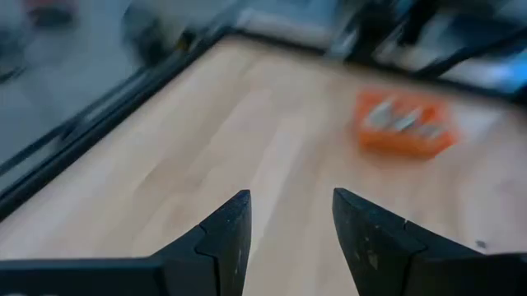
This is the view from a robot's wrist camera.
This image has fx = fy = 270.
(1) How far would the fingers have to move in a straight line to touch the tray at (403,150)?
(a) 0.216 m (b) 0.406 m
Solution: (b)
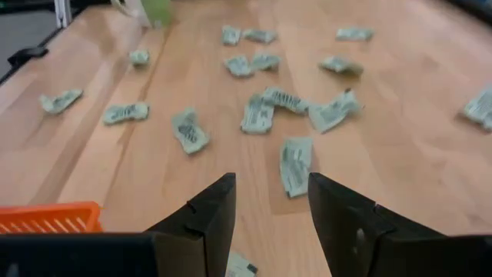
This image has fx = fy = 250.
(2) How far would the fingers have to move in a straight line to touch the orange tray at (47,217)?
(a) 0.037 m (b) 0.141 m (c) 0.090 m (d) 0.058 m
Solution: (b)
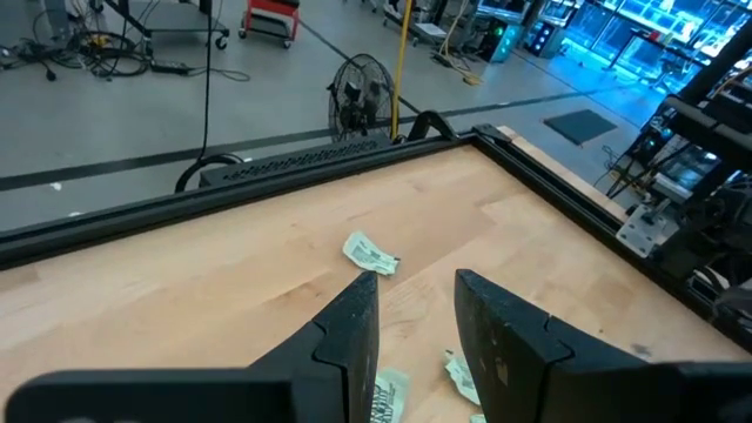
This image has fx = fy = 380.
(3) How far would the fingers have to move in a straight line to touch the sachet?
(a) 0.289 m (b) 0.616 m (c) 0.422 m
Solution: (a)
